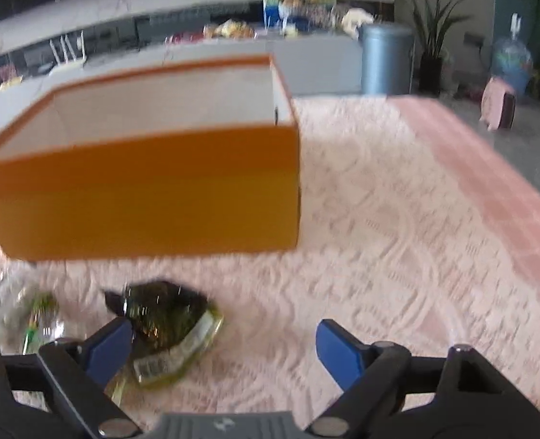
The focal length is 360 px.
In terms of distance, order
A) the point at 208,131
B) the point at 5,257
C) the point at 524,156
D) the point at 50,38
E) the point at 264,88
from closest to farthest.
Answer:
the point at 208,131, the point at 5,257, the point at 264,88, the point at 524,156, the point at 50,38

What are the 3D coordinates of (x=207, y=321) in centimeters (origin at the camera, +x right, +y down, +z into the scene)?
(-4.1, 6.9, 23.4)

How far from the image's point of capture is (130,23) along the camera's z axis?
5.209 ft

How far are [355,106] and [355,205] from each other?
275 millimetres

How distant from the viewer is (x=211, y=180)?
0.26 m

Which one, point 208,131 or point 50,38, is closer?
point 208,131

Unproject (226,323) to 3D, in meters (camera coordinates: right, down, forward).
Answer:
(-0.030, 0.075, 0.253)

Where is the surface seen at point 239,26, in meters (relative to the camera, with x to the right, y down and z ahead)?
(-0.127, -0.961, 1.615)

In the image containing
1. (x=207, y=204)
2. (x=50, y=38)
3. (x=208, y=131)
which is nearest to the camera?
(x=208, y=131)

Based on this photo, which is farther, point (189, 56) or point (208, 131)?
point (189, 56)

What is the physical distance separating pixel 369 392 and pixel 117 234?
10.23 inches

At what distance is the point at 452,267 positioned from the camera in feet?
0.95

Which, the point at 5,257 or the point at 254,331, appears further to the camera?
the point at 5,257

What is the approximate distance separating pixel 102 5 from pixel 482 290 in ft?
6.46

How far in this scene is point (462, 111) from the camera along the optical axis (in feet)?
5.35

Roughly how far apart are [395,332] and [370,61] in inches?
61.14

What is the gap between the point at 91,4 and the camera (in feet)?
4.80

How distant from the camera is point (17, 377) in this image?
71 mm

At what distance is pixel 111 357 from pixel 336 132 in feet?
1.46

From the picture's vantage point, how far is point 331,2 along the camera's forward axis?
1.64 meters

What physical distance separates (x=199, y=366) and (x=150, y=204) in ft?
0.41

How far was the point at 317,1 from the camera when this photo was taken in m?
1.63

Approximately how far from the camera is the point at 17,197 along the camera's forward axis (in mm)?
249
